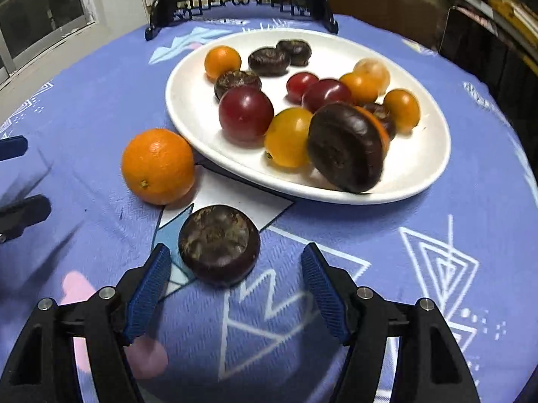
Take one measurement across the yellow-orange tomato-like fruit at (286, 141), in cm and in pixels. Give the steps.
Physical size ≈ 3.8 cm
Opposite edges: (285, 170), (289, 108)
Apparent size = √((289 − 285)² + (170 − 108)²) = 62 px
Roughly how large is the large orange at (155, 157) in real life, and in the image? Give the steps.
Physical size ≈ 4.5 cm
Opposite edges: (148, 129), (167, 204)
Apparent size = √((167 − 148)² + (204 − 129)²) = 77 px
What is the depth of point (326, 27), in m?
0.377
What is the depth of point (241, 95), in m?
0.140
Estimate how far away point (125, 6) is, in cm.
93.1
